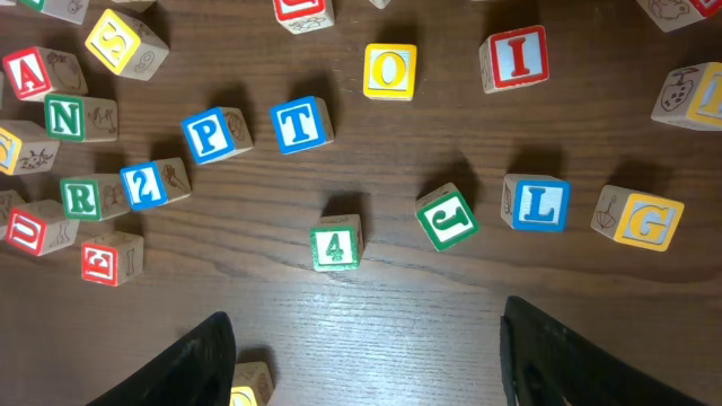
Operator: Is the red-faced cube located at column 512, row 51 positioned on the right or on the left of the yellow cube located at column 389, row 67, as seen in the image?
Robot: right
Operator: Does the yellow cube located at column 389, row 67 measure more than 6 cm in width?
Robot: nope
